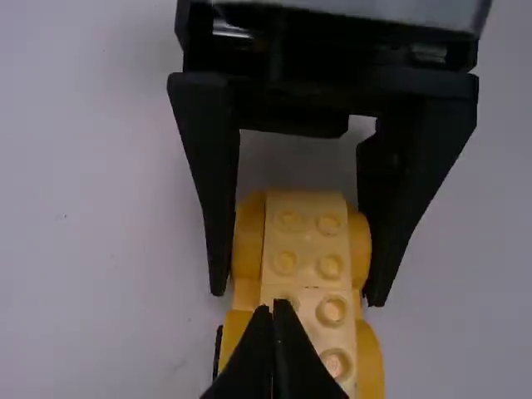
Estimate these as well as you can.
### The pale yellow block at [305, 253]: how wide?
2.9 cm.

